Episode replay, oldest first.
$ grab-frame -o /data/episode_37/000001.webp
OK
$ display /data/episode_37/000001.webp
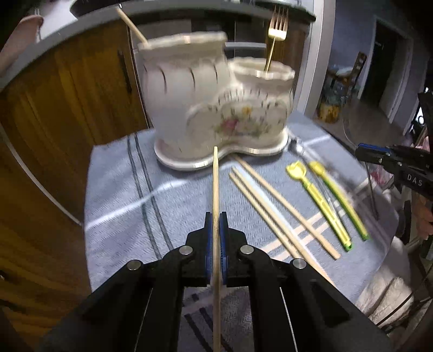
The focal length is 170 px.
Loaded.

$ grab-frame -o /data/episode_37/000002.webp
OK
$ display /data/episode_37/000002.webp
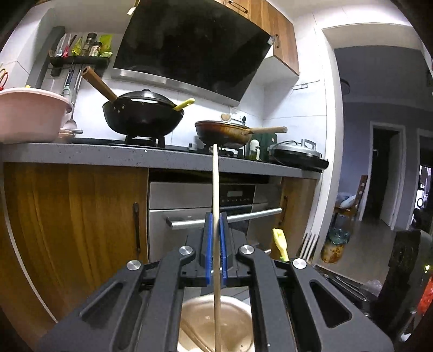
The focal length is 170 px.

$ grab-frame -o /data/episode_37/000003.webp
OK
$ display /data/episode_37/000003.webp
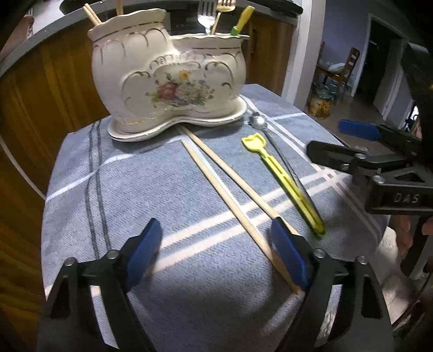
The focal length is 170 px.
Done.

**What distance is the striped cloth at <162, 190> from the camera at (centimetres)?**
15.0 centimeters

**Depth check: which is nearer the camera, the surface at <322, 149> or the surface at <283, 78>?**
the surface at <322, 149>

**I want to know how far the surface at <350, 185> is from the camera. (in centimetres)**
15.4 centimeters

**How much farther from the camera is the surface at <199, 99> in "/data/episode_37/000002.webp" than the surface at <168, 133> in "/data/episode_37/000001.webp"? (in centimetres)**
87.6 centimeters

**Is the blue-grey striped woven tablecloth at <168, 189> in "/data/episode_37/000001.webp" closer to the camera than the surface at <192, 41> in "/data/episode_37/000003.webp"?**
no

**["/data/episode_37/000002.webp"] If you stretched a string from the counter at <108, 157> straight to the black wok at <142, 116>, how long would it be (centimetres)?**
26.0 centimeters

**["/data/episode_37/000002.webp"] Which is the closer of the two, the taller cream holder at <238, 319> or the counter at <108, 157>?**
the taller cream holder

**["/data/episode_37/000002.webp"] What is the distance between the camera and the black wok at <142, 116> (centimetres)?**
51.4 centimeters

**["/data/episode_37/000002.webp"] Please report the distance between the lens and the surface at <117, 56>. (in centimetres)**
59.4 centimeters

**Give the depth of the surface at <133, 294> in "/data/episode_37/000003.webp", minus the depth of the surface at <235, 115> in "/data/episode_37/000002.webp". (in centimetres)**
-113.0 centimeters

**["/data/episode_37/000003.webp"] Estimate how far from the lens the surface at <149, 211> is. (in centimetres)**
13.5 centimeters

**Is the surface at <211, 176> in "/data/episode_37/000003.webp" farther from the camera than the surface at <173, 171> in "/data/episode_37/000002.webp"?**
no

